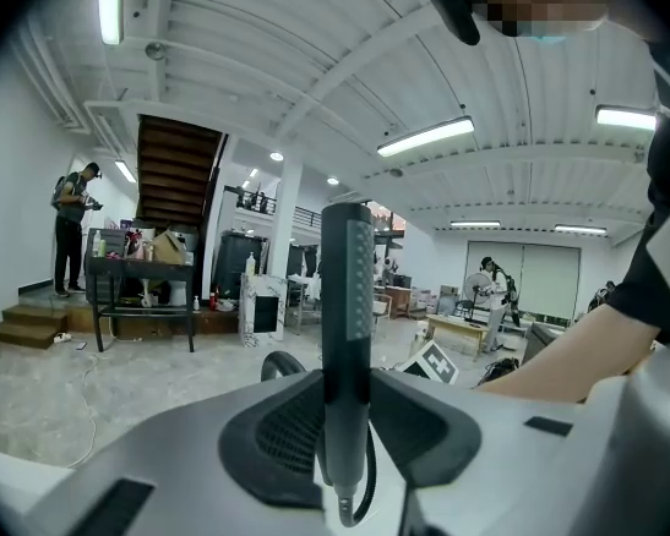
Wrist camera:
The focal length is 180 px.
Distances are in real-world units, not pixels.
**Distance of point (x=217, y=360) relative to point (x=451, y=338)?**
3.63 metres

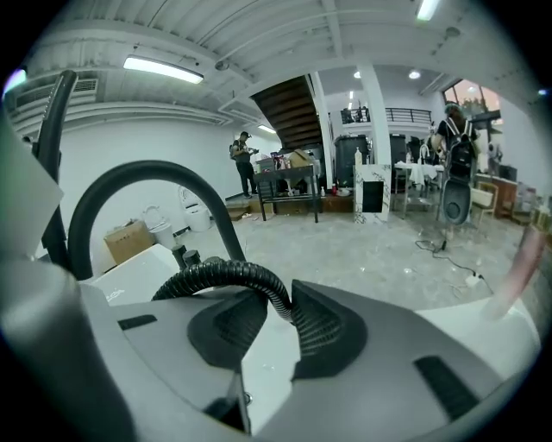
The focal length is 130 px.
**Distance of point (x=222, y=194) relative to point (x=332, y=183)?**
2.78 metres

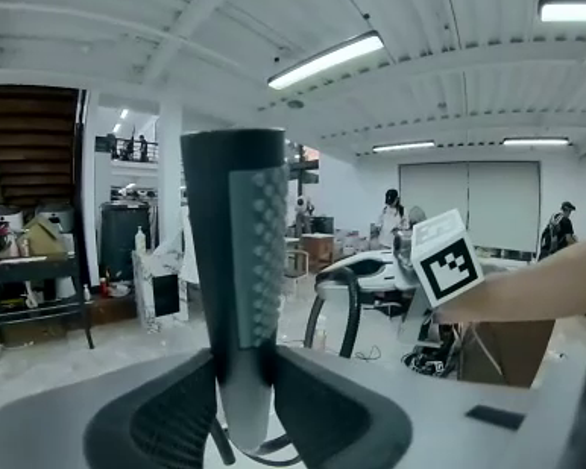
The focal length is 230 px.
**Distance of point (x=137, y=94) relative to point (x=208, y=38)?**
1.07 metres

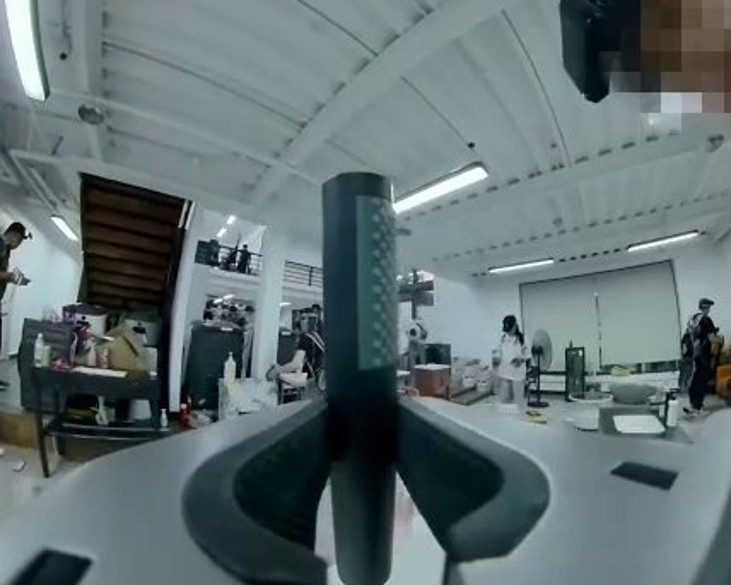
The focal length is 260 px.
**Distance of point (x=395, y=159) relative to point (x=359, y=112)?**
0.62 metres

